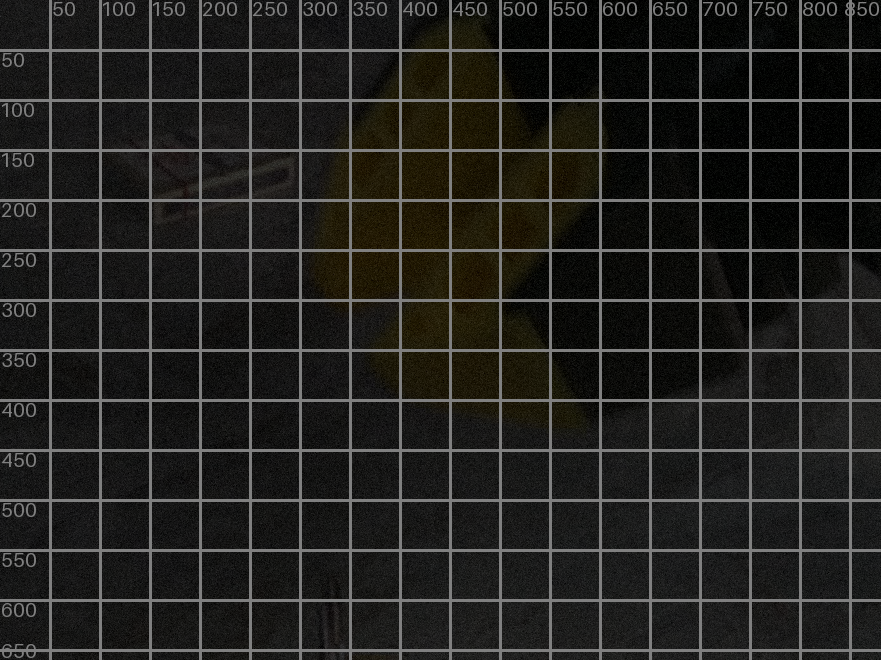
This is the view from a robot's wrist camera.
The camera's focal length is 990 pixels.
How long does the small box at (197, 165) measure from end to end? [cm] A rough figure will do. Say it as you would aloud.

nine centimetres

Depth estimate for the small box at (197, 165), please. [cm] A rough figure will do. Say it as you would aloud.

fifty-one centimetres

